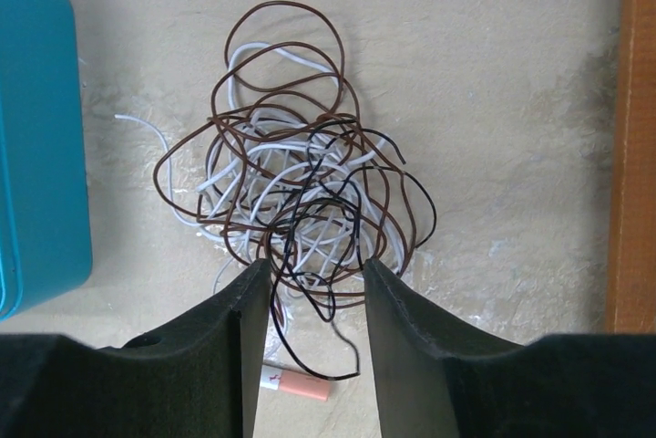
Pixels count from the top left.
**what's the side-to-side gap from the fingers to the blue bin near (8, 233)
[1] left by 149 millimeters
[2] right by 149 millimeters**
[1]

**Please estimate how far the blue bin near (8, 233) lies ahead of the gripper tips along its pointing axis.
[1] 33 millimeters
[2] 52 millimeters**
[1]

